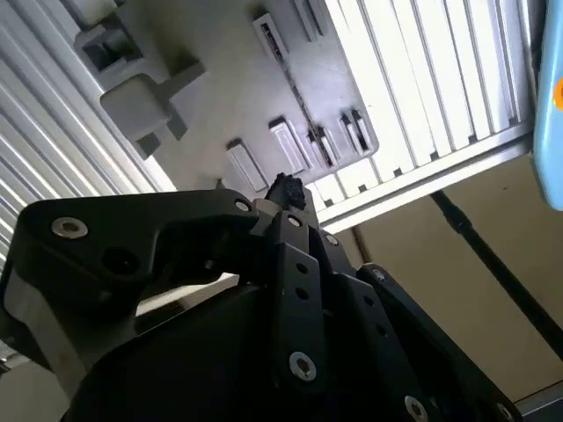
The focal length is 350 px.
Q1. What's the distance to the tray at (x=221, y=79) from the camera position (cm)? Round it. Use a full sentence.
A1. In this image, the depth of the tray at (x=221, y=79) is roughly 31cm.

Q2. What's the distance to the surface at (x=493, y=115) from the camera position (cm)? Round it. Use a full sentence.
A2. In this image, the depth of the surface at (x=493, y=115) is roughly 34cm.

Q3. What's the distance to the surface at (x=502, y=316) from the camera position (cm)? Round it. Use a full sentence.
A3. In this image, the depth of the surface at (x=502, y=316) is roughly 158cm.

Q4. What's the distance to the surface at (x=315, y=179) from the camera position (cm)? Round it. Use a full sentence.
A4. In this image, the depth of the surface at (x=315, y=179) is roughly 36cm.

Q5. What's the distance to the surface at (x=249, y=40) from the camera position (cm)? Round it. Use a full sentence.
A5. In this image, the depth of the surface at (x=249, y=40) is roughly 30cm.

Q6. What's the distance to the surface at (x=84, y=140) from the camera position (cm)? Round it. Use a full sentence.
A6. In this image, the depth of the surface at (x=84, y=140) is roughly 35cm.

